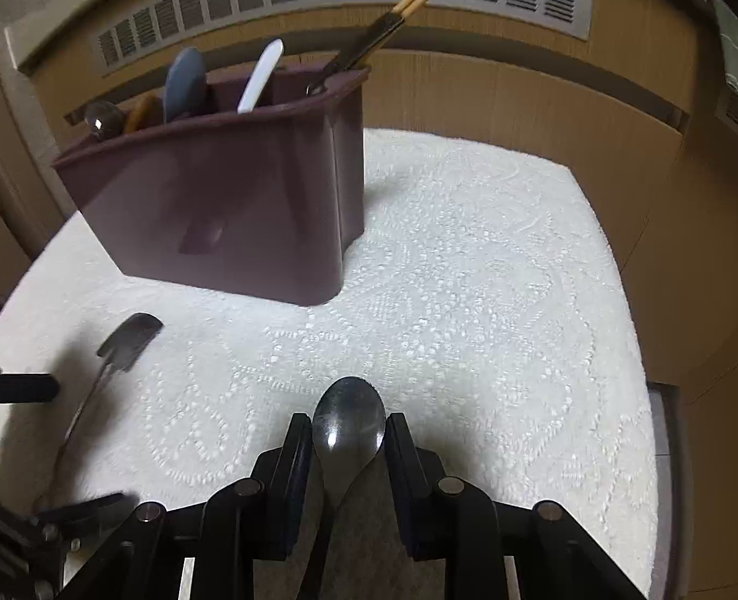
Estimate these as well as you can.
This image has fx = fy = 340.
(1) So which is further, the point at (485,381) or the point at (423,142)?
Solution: the point at (423,142)
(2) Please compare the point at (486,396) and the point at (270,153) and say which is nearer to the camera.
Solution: the point at (270,153)
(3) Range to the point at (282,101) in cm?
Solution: 15.8 cm
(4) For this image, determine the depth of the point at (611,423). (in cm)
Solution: 12.5 cm
